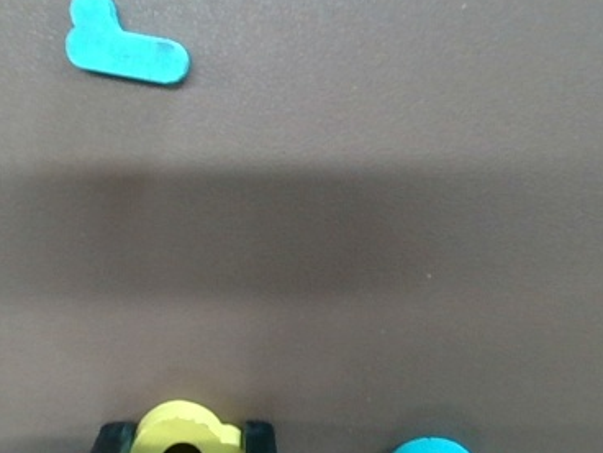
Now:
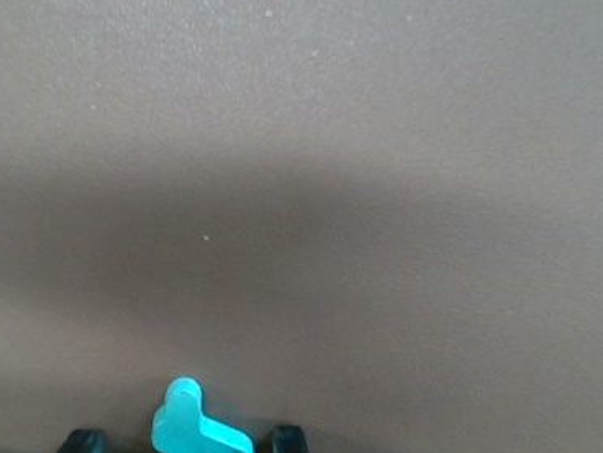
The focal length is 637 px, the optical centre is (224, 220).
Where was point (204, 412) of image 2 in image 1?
[123, 26]
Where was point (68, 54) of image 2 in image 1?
out of view
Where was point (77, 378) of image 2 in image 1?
out of view
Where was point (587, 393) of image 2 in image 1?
out of view
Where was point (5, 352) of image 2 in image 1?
out of view
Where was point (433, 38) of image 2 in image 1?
out of view
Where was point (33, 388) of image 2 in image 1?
out of view
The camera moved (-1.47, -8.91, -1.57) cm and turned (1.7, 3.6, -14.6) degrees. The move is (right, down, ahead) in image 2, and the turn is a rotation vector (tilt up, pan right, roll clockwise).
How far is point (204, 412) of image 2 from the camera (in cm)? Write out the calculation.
In image 1: (123, 26)
Lens distortion: small
With the camera's turn undone = (123, 26) rotated by (-1.7, -3.6, 14.6) degrees = (133, 20)
Disparity in y = 20 − 412 = -392 px
Pixels from centre = 20 − 220 = -200 px
Depth = (focal length × move down − pixels from centre × move ahead) / disparity = (637 × (-8.91) − (-200) × (-1.57)) / (-392) = (-5675.67 − 314) / (-392) = -5989.67 / (-392) = 15.3 cm
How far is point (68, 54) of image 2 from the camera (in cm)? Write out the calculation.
In image 1: out of view, so can't triangulate
Depth ≈ 13.8 cm
